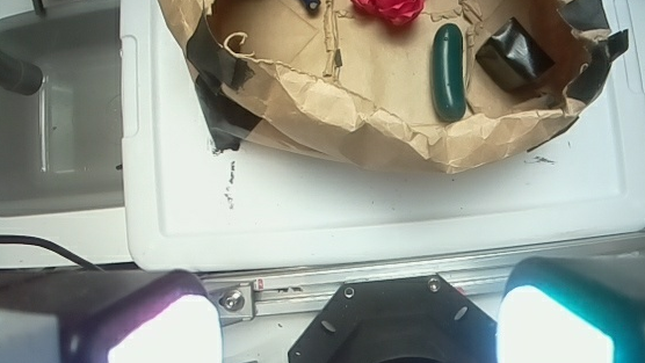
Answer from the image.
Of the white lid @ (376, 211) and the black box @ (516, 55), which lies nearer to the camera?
black box
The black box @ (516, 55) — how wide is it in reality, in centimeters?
4.0
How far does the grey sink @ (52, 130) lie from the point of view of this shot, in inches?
12.8
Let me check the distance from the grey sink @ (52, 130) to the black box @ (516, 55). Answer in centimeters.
38.6
